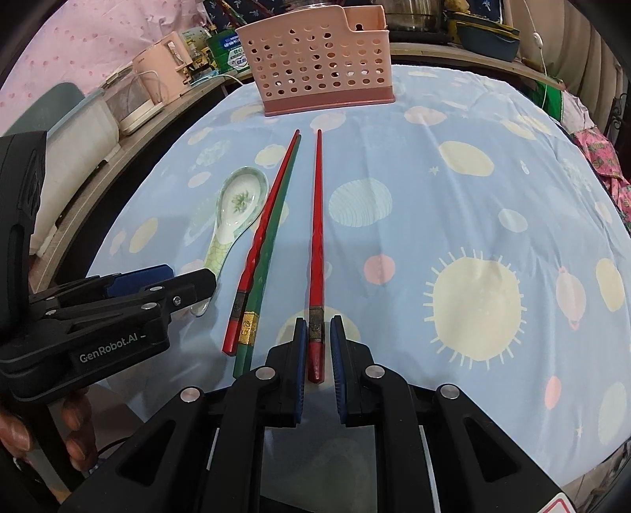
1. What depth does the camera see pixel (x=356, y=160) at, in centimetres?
Close to 19.5 centimetres.
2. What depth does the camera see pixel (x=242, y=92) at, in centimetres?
Close to 43.1 centimetres.
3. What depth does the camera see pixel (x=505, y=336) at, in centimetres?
Close to 9.9 centimetres.
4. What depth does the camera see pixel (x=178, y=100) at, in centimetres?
Close to 51.7 centimetres.
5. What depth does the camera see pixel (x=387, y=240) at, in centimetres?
Close to 14.7 centimetres.
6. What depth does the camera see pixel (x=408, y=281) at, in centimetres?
Close to 13.0 centimetres.
